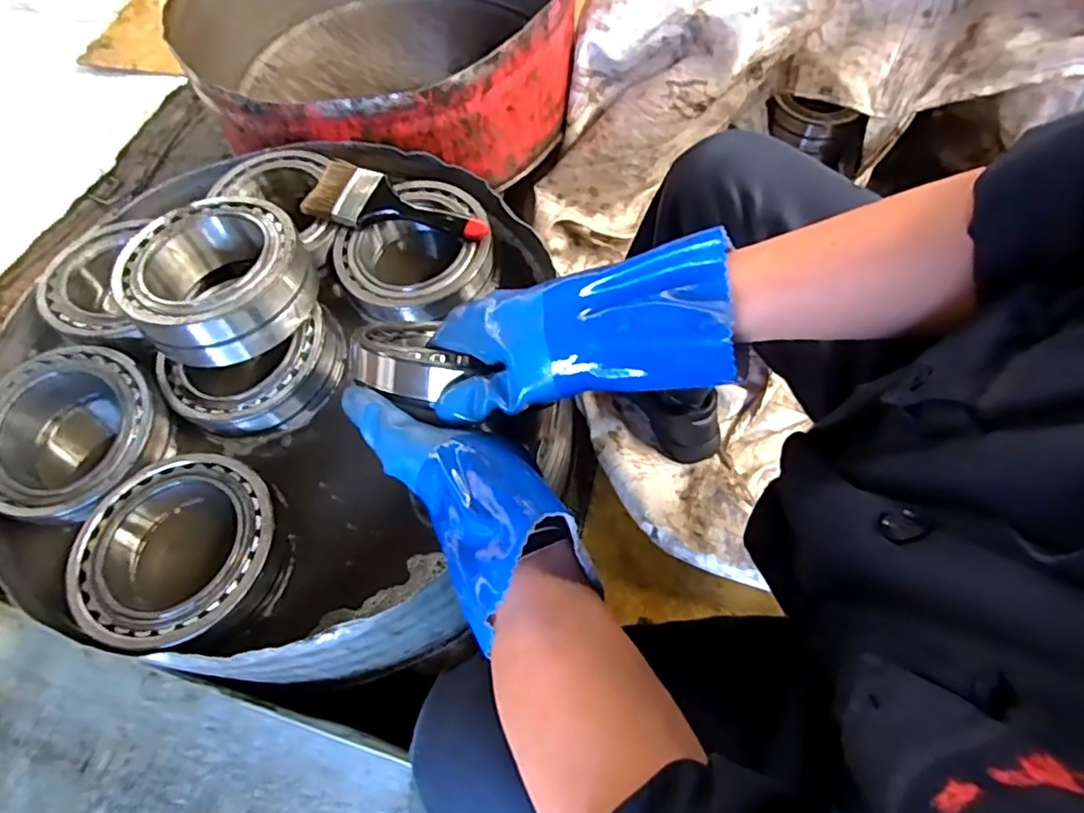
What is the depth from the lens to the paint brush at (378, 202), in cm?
65.5
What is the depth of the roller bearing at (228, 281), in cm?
59.5
